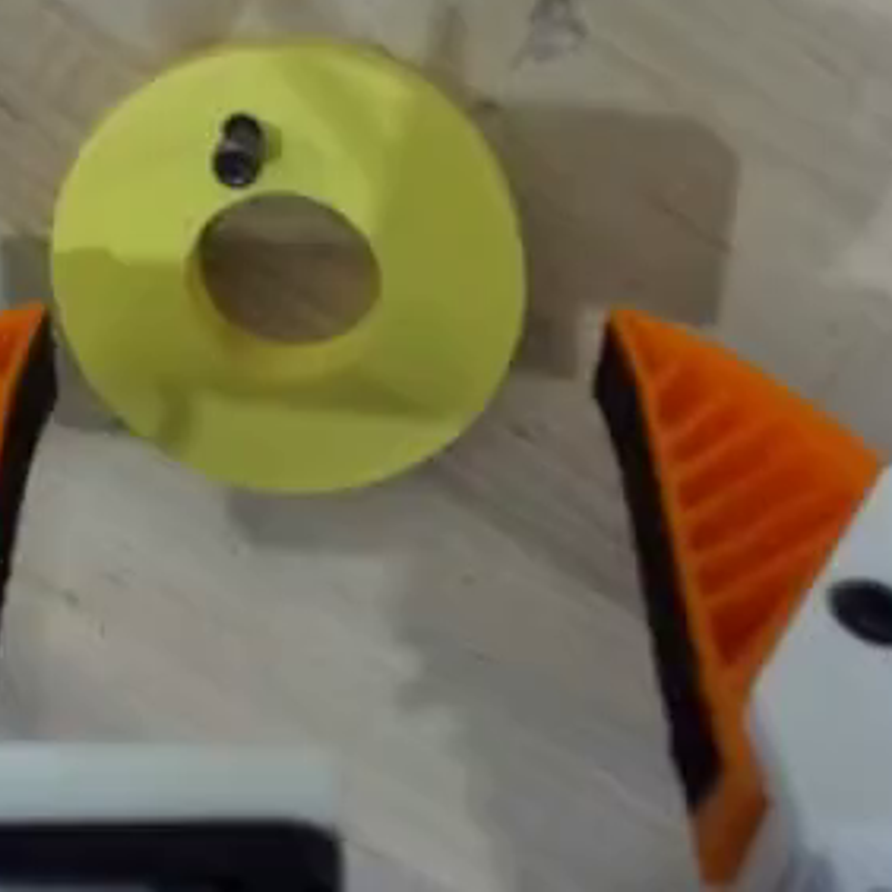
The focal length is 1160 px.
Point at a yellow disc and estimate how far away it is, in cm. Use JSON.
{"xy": [286, 415], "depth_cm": 23.0}
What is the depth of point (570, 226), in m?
0.225
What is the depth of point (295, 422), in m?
0.230
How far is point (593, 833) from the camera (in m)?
0.279
